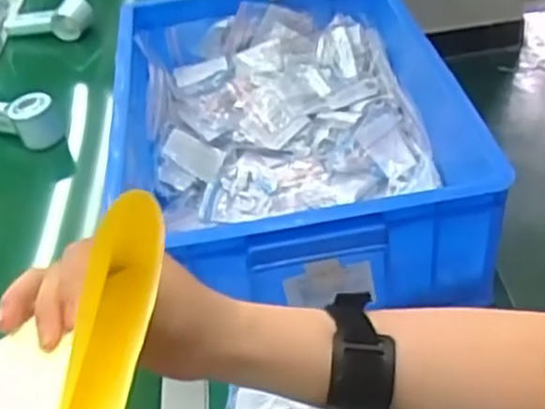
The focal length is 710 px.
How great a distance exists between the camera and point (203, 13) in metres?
0.889

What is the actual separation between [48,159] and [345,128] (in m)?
0.439

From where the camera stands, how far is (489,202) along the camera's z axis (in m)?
0.580

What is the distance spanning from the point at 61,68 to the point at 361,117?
2.145 ft

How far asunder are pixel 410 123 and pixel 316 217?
0.288 m

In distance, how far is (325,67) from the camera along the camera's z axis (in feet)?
2.965

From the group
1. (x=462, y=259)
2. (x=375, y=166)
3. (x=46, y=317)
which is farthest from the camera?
(x=375, y=166)

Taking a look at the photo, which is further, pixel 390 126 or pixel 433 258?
pixel 390 126

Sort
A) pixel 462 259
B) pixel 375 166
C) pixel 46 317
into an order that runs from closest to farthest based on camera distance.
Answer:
pixel 46 317
pixel 462 259
pixel 375 166

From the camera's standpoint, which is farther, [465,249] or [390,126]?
[390,126]

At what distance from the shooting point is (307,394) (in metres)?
0.404

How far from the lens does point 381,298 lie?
2.174ft

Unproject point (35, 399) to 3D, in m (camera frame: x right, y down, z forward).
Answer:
(-0.112, 0.092, 0.349)

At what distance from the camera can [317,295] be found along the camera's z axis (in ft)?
2.107

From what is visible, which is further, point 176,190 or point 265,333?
point 176,190

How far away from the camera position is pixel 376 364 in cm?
39.0

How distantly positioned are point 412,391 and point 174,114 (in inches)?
21.39

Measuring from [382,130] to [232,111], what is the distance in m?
0.185

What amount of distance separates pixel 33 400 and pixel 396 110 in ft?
1.881

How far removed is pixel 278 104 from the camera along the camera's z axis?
0.839 metres

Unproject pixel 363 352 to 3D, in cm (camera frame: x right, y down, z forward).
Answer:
(5.0, 8.0, 39.1)

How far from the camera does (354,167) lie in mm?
774

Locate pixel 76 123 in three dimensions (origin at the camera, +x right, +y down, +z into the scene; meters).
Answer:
(-0.399, -0.166, 1.448)
